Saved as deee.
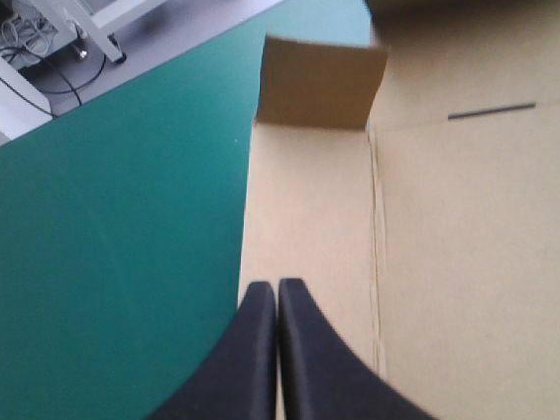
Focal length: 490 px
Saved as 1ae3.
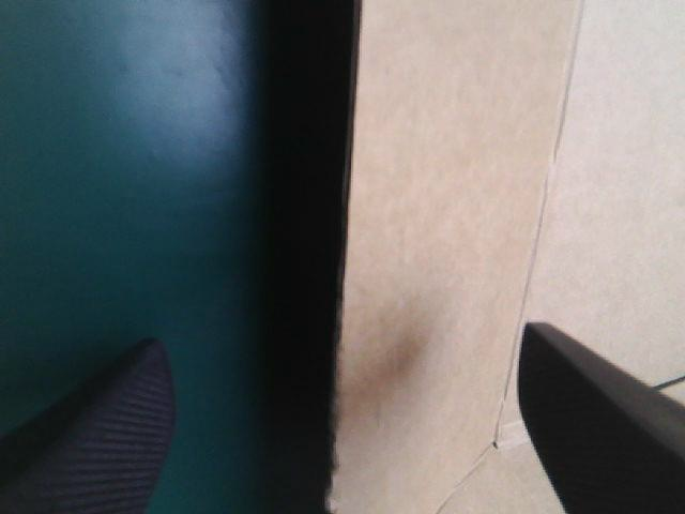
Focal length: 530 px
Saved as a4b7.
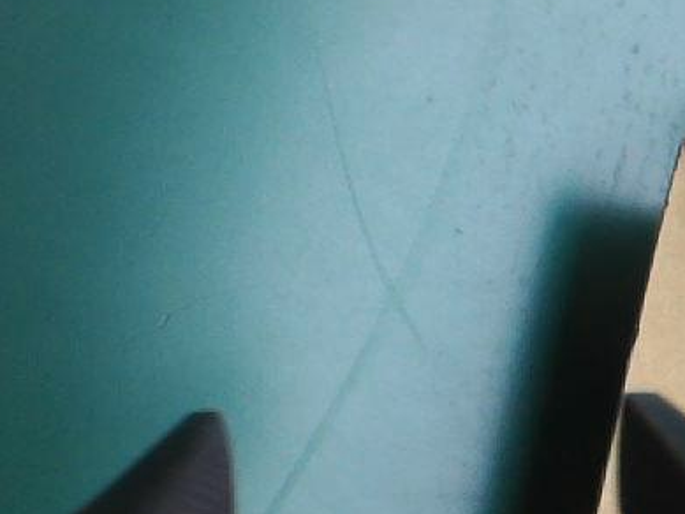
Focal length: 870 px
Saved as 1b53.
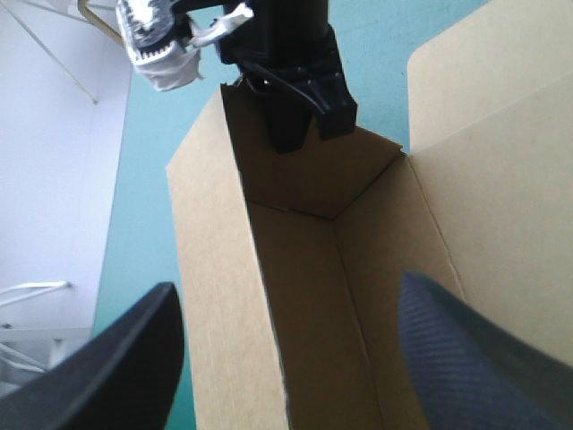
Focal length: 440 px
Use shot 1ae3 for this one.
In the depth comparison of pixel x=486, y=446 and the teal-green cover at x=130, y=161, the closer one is the teal-green cover at x=130, y=161.
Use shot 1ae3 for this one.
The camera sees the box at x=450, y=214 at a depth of 12.4 cm.
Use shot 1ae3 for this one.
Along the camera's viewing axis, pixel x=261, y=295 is 14.3 cm out.
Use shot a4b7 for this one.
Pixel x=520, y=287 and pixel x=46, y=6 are 19.0 cm apart.
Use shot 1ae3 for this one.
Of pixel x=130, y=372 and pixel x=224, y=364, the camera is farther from pixel x=224, y=364.
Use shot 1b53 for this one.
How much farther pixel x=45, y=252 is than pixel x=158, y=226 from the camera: 127.9 cm.
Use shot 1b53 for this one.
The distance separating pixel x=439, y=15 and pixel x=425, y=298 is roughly 39.4 cm.
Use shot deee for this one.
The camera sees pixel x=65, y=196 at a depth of 54.0 cm.
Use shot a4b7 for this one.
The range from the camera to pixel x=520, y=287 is 32.4 cm.
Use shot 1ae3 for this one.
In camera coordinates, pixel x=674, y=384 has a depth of 24.3 cm.
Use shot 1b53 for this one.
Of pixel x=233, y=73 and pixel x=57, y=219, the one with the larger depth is pixel x=57, y=219.
